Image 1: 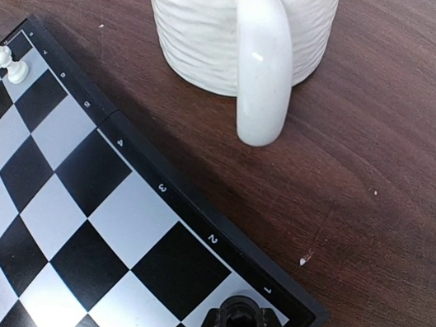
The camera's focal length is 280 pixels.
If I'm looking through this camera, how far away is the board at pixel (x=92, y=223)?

119 millimeters

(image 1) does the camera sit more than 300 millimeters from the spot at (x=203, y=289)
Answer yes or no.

no

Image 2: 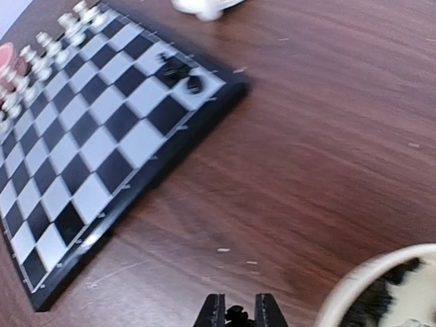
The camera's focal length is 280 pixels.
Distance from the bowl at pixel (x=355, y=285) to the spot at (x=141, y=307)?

153 millimeters

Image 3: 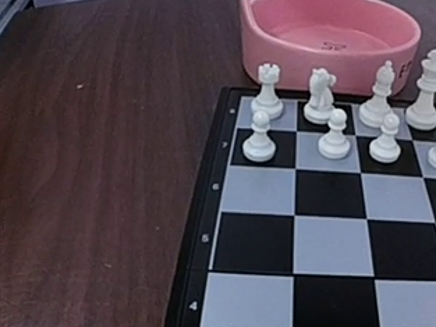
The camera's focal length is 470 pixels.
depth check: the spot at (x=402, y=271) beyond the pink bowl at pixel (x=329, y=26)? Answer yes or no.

no

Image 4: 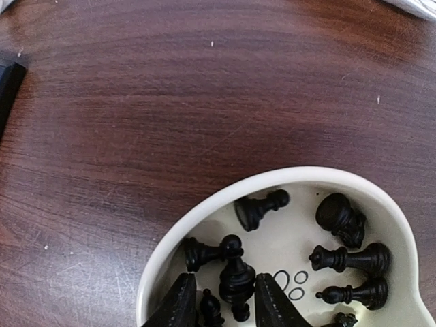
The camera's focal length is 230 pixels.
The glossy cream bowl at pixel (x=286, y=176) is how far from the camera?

78 millimeters

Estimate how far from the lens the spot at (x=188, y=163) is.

115 millimeters

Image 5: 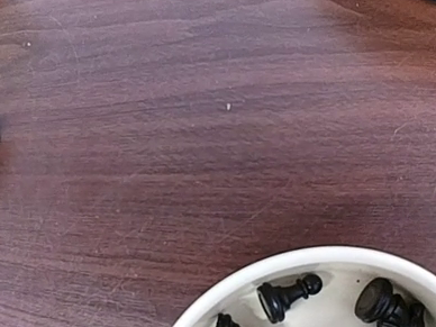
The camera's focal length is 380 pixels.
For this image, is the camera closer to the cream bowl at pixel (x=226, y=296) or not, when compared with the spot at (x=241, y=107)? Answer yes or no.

yes

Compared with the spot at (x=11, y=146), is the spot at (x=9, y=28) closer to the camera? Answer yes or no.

no

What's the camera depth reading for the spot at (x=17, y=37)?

233 millimeters

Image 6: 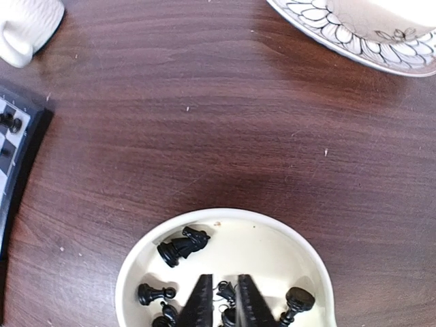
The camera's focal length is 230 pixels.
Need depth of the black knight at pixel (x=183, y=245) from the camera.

134 millimeters

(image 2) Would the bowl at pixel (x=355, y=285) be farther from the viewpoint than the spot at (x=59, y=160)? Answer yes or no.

no

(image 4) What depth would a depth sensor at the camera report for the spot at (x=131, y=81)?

119 millimeters

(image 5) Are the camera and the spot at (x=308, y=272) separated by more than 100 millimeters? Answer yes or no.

yes

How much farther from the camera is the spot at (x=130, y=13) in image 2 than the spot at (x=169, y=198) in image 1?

174 millimeters

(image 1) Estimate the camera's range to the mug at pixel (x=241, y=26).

79 millimeters

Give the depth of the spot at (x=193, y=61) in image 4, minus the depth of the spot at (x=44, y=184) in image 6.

-51 millimeters

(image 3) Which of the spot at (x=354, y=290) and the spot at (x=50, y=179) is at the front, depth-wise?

the spot at (x=354, y=290)

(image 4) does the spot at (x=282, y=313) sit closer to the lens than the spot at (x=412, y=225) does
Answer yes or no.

yes

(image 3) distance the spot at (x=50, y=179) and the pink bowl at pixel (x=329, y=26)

247 millimeters

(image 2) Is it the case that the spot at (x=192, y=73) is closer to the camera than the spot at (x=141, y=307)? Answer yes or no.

no

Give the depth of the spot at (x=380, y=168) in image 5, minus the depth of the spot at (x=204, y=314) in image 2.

82 millimeters

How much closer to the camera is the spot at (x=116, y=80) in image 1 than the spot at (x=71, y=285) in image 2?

54 millimeters

